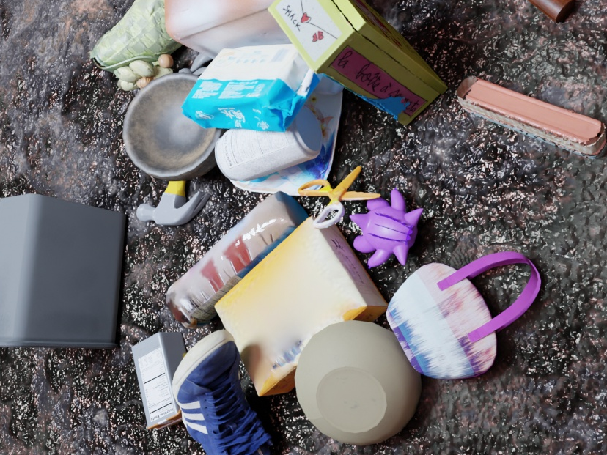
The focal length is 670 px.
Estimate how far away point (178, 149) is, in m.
1.054
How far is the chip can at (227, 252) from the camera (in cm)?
93.7
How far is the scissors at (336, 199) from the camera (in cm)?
86.3
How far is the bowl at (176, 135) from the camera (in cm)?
100.2
